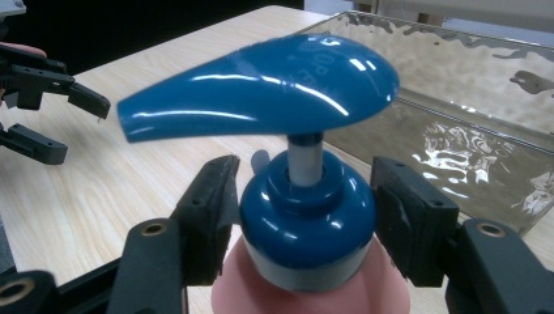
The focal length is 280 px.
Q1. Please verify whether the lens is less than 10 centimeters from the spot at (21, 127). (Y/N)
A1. N.

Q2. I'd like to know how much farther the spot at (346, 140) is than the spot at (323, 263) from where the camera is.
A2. About 19.4 centimeters further away.

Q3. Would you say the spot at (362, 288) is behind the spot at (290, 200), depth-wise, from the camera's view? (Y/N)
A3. Y.

